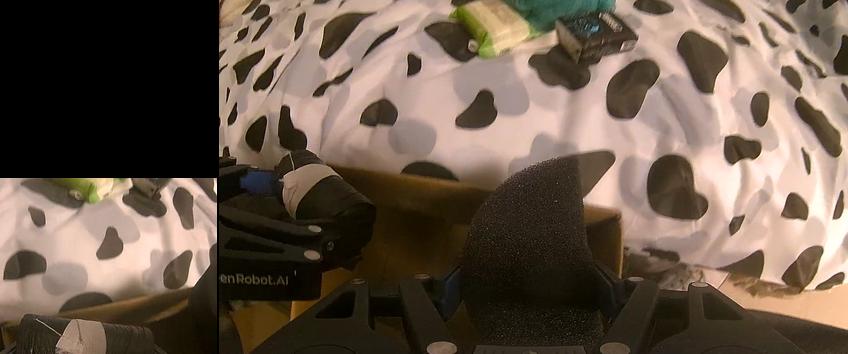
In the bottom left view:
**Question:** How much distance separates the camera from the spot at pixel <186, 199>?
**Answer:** approx. 0.335 m

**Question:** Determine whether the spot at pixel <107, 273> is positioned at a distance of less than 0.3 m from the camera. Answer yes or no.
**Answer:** yes

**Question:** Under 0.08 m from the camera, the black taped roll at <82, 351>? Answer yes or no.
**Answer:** no

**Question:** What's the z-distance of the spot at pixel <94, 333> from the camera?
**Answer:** approx. 0.121 m

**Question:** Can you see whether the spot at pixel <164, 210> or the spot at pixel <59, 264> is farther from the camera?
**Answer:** the spot at pixel <164, 210>

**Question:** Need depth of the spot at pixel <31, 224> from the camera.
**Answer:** approx. 0.238 m

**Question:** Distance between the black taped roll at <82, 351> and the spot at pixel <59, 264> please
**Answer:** approx. 0.139 m

